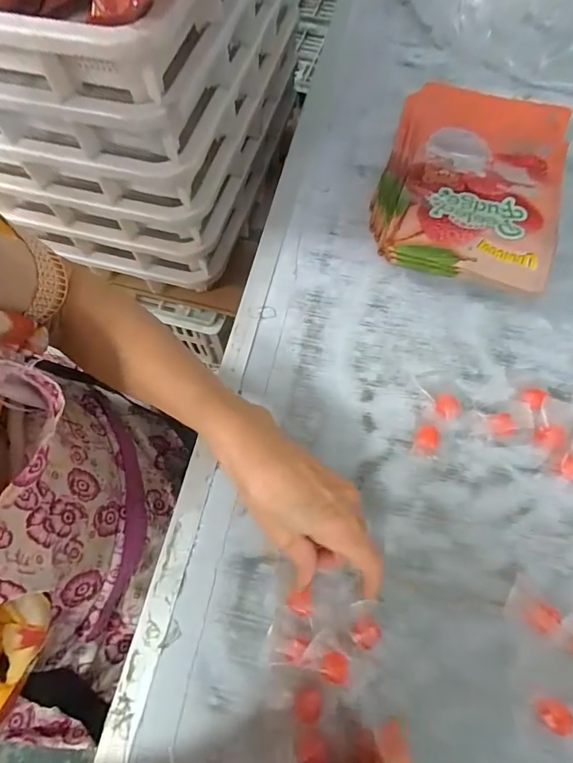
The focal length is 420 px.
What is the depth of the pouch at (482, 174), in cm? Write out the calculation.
Edge pixels: (486, 93), (450, 276)
Real span ≈ 21.1 cm
Span in the image = sqrt((486 - 450)^2 + (276 - 93)^2) = 187 px
Distance from the camera = focal length * real span / span in the image = 420 * 21.1 / 187 = 47.4 cm
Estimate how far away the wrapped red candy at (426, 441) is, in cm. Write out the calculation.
Edge pixels: (426, 423), (426, 455)
Real span ≈ 2.9 cm
Span in the image = 455 - 423 = 32 px
Distance from the camera = focal length * real span / span in the image = 420 * 2.9 / 32 = 38.1 cm
